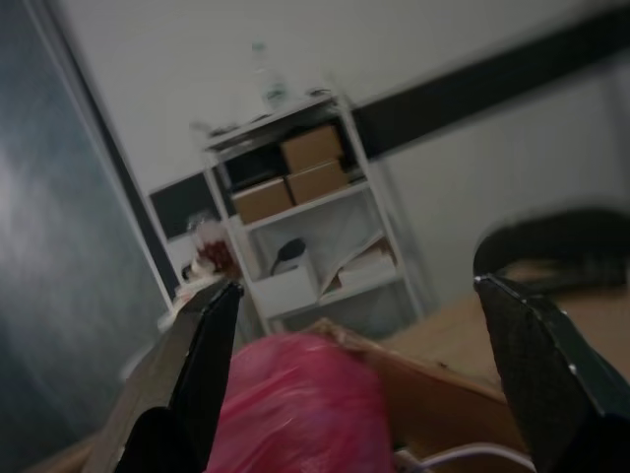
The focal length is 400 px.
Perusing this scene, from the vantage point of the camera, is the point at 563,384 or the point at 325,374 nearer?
the point at 563,384

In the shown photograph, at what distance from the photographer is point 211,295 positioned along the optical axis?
0.308 ft

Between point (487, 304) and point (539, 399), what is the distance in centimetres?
2.8

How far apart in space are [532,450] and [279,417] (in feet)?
0.39

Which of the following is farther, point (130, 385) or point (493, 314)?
point (493, 314)

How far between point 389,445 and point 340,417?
0.136 ft

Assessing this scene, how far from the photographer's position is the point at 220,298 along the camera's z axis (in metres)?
0.09

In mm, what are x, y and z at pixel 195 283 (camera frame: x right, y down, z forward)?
(-401, 155, 1303)

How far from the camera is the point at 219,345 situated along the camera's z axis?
0.09 meters

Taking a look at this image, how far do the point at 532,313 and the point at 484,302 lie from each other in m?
0.02

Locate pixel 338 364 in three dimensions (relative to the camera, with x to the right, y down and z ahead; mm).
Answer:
(9, 62, 195)

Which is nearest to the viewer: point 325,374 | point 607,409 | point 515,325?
point 607,409

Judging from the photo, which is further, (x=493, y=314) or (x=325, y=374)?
(x=325, y=374)

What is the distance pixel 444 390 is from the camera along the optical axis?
0.23 meters

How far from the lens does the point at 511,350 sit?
0.09m

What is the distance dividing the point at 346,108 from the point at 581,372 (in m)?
1.30

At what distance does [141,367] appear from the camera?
7.2 centimetres

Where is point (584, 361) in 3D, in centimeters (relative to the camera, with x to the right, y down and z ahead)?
(4.6, 2.2, 6.9)

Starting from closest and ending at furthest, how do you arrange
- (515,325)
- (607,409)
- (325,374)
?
1. (607,409)
2. (515,325)
3. (325,374)

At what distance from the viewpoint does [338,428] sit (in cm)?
17.0

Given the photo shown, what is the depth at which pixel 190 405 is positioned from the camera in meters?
0.07

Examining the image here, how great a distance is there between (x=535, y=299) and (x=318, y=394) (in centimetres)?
11.9

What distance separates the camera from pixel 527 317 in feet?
0.27
